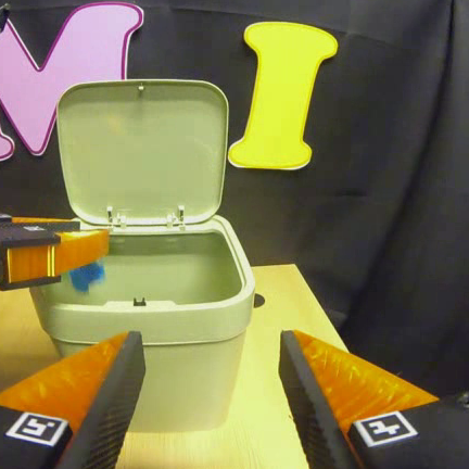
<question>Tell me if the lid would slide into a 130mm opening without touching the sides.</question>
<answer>No</answer>
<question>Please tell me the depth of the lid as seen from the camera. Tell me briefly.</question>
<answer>The camera is 380mm from the lid.</answer>
